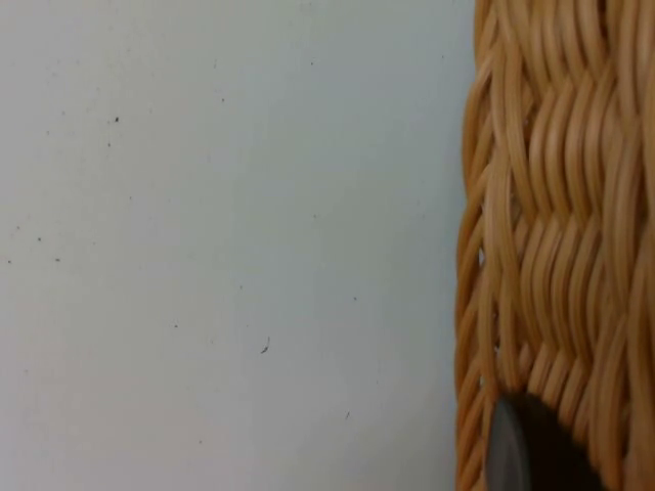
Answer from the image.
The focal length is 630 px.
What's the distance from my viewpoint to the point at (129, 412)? 198 millimetres or so.
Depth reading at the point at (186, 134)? The camera is 200 millimetres from the point at (186, 134).
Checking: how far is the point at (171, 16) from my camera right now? I'd say 195 millimetres.
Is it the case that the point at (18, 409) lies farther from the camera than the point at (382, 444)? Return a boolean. false
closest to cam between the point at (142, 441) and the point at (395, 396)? The point at (142, 441).
